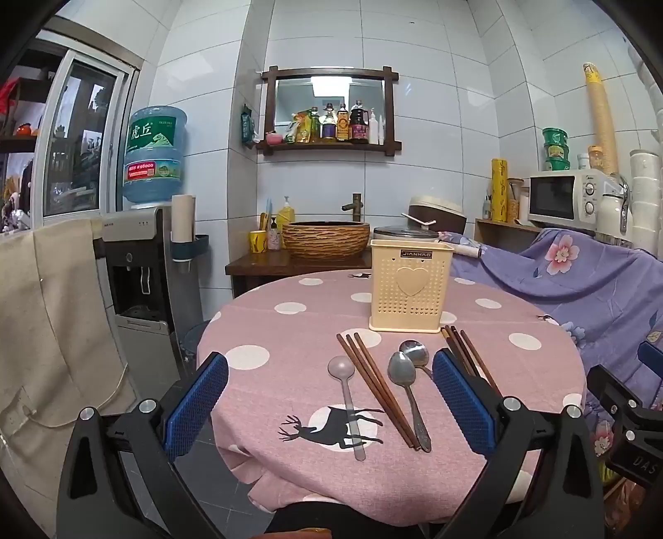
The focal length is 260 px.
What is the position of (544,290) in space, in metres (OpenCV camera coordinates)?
(0.729, 0.041, 0.643)

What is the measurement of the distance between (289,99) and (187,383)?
1.564m

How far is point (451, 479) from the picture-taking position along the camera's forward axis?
0.503 ft

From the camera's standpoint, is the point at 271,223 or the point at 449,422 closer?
the point at 449,422

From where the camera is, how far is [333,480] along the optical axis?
0.168 m

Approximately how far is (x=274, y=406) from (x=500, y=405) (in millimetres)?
256

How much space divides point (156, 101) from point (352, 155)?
1.111 meters

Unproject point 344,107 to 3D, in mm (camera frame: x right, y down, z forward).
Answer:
(75, -934, 1158)

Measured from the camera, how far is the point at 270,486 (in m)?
0.184

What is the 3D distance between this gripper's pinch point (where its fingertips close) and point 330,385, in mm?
198

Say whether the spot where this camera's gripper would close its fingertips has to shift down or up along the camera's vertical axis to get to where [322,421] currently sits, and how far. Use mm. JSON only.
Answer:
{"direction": "down", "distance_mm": 117}

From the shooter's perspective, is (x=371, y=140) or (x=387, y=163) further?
(x=387, y=163)

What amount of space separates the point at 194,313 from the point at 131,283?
32.3 cm

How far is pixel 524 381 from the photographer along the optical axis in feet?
0.861

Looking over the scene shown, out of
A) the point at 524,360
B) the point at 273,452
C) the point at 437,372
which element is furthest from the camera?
the point at 524,360

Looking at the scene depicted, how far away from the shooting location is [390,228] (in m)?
1.030

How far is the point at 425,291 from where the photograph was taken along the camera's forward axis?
0.415 metres

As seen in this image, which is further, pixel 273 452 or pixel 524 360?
pixel 524 360

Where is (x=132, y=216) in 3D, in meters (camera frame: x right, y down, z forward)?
(-0.694, -0.219, 0.670)

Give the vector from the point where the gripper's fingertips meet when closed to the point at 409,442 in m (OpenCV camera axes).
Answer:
(0.077, 0.126, 0.074)

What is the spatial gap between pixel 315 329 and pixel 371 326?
0.103 m

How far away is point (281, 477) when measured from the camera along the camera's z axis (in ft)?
0.609

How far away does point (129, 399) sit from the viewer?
2.595ft

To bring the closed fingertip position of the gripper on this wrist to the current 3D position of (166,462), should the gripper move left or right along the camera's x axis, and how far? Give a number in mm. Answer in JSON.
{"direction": "left", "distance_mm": 43}

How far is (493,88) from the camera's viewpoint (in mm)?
1077

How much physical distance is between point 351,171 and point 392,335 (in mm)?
1101

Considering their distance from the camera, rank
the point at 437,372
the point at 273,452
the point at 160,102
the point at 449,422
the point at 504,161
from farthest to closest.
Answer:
1. the point at 504,161
2. the point at 160,102
3. the point at 449,422
4. the point at 273,452
5. the point at 437,372
